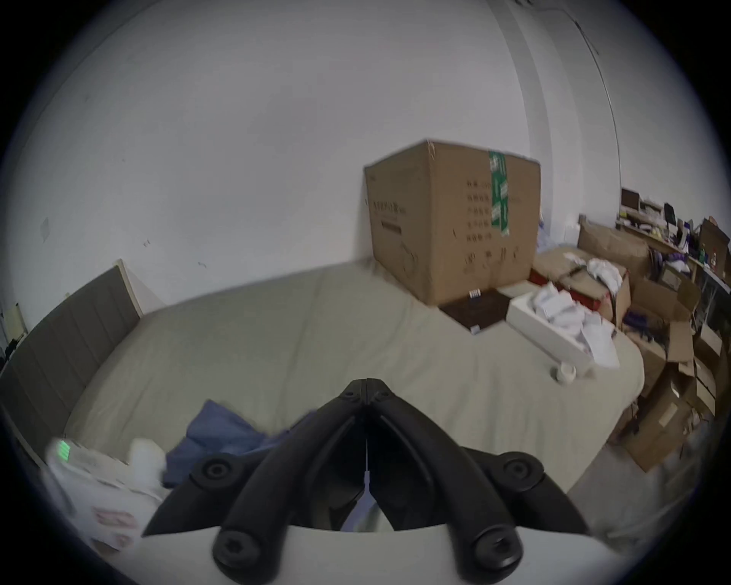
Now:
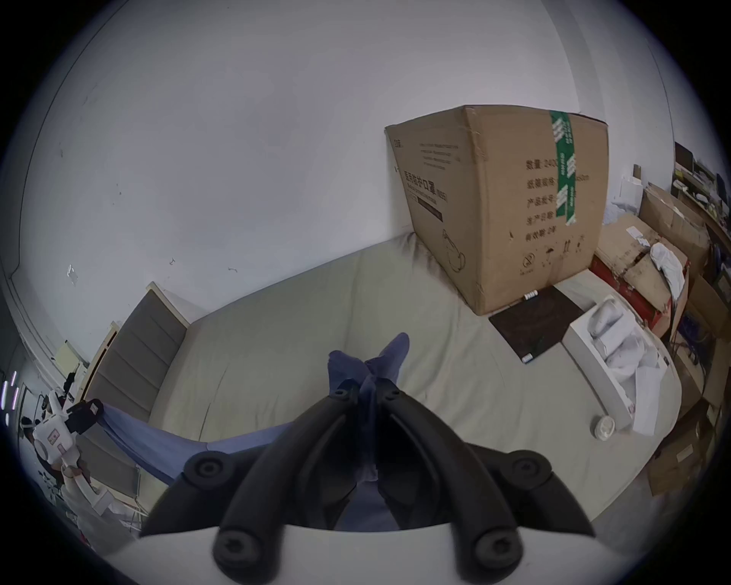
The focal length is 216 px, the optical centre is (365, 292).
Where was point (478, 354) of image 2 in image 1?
[430, 330]
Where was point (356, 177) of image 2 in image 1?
[332, 201]
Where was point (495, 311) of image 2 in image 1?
[444, 302]
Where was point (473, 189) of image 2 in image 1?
[424, 195]
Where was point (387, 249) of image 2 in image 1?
[349, 267]
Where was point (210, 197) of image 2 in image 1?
[204, 189]
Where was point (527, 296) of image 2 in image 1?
[471, 294]
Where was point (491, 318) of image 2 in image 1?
[440, 306]
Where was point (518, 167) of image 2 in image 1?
[461, 184]
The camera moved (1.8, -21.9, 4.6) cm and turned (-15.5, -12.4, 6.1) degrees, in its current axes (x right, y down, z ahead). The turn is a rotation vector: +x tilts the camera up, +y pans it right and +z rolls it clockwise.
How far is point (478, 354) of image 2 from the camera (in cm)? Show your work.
Match in image 1: (430, 330)
Lens distortion: too large to triangulate
Depth by eye ≈ 46.5 cm
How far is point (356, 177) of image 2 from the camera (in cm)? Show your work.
Match in image 1: (332, 201)
Lens distortion: too large to triangulate
Depth by eye ≈ 83.6 cm
